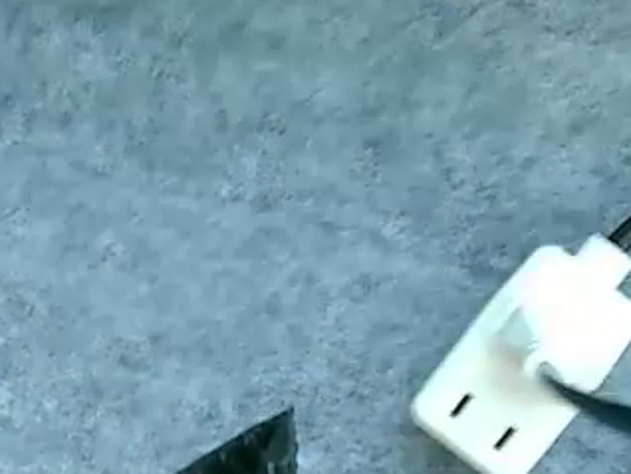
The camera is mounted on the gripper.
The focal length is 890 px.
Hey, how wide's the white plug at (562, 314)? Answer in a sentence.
I'd estimate 28 millimetres.

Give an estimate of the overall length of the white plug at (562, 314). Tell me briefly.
About 57 millimetres, I think.

